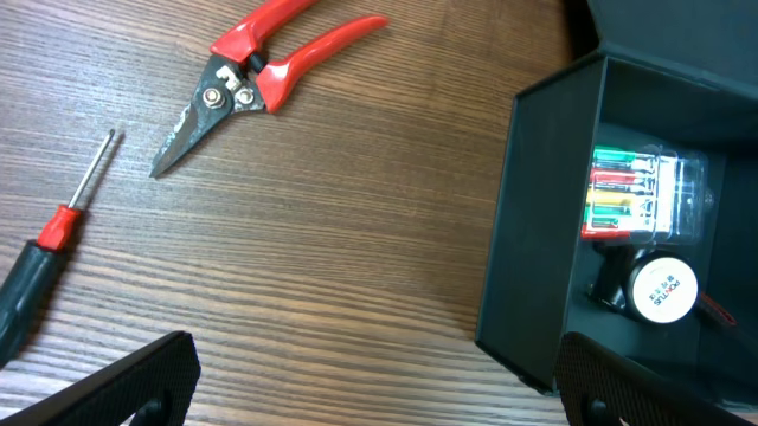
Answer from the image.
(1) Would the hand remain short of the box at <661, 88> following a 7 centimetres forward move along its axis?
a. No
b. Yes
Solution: b
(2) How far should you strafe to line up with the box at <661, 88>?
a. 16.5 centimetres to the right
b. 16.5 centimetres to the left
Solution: a
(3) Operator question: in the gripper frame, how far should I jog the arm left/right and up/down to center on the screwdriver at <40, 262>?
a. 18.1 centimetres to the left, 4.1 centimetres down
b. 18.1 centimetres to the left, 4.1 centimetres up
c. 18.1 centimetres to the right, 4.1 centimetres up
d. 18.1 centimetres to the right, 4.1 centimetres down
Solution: a
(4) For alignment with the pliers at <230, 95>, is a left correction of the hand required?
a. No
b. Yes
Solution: b
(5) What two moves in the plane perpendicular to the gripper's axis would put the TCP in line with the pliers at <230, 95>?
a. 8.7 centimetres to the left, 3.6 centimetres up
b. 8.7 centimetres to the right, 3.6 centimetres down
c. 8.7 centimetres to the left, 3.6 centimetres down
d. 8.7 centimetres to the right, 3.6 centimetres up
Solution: a
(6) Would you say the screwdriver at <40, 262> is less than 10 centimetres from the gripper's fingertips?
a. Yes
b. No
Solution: b
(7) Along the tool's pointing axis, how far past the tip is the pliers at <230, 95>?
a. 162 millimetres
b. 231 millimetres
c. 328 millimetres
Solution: a
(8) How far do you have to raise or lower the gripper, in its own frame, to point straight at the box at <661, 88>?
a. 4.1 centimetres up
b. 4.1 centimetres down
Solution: a
